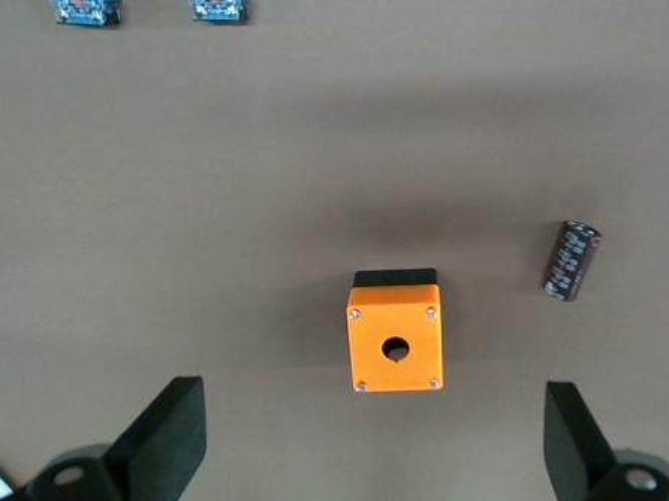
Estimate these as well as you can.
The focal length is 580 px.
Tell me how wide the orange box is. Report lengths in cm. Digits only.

7.1

